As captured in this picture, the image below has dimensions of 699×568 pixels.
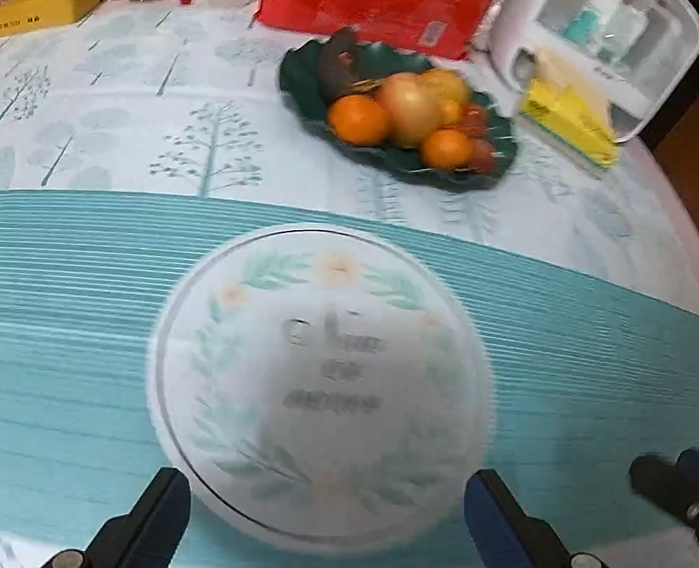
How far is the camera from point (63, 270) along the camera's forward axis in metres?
0.23

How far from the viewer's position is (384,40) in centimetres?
51.1

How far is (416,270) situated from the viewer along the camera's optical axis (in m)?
0.30

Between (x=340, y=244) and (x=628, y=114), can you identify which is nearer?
(x=340, y=244)

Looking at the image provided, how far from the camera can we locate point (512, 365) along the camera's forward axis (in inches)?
10.84

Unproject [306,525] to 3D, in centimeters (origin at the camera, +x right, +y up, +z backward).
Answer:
(-2.0, -11.7, -18.6)

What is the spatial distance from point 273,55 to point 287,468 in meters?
0.42

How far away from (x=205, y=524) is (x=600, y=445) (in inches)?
10.57

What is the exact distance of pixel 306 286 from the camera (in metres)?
0.27

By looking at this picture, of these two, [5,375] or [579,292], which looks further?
[579,292]

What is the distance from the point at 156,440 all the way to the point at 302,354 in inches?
3.66

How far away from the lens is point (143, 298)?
0.761 feet

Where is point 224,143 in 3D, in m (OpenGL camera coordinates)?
(-0.096, 0.115, -0.324)

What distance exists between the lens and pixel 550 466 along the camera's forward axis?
0.787 ft

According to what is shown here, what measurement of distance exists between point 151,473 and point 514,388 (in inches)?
8.89

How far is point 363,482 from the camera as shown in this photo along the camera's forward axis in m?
0.21

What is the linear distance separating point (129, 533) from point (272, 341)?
0.554ft

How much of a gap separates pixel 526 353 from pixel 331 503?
173 mm

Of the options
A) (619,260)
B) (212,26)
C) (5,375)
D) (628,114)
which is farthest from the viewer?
(628,114)

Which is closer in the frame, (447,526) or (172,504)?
(172,504)

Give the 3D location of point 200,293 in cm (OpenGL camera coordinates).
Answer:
(-8.7, -0.4, -24.3)

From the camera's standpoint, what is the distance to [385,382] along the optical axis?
243 millimetres

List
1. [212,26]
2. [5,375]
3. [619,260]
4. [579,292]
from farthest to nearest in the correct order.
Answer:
[212,26]
[619,260]
[579,292]
[5,375]
